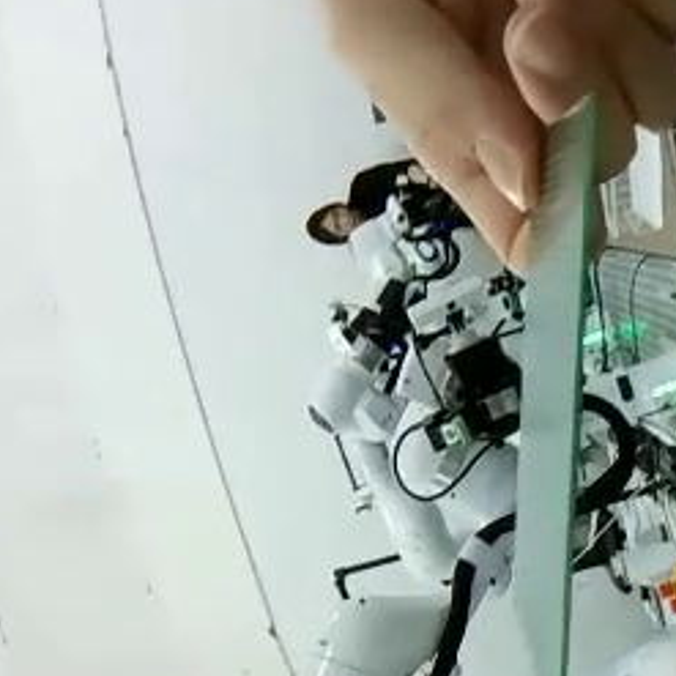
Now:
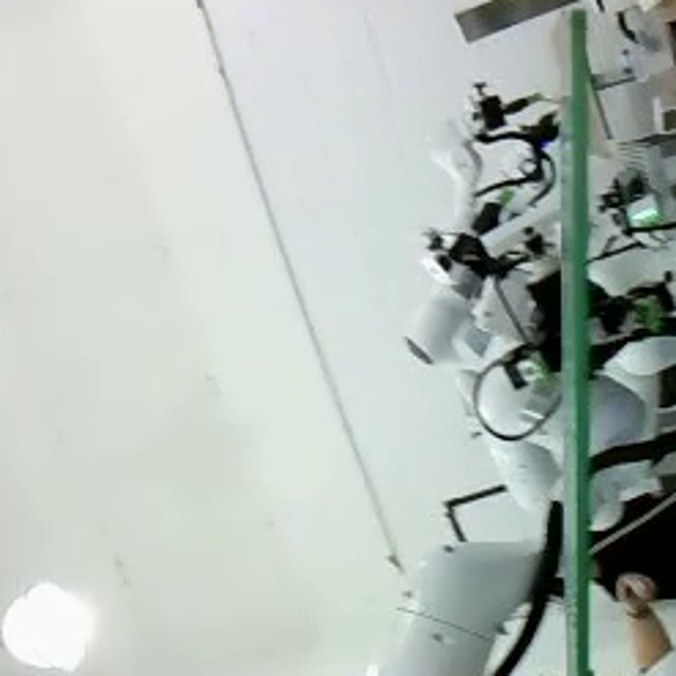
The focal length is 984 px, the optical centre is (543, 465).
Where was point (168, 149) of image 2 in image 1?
[70, 208]
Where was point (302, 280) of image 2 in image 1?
[194, 348]
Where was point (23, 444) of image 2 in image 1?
out of view
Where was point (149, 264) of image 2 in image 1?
[44, 322]
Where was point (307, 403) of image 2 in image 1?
[194, 471]
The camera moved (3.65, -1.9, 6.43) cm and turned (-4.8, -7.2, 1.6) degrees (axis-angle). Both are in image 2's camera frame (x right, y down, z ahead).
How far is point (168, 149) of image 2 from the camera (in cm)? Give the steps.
Match in image 1: (70, 208)
Lens distortion: too large to triangulate
Depth by eye ≈ 461.1 cm
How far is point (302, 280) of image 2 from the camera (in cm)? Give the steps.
Match in image 1: (194, 348)
Lens distortion: too large to triangulate
Depth by eye ≈ 499.2 cm
